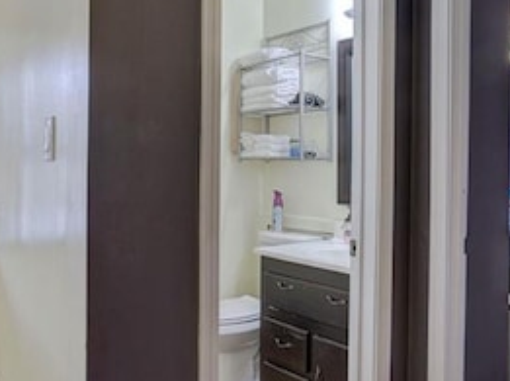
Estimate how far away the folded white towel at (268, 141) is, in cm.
327.3
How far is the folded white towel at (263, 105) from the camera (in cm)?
322.9
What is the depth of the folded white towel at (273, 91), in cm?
318.8
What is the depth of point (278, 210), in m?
3.418
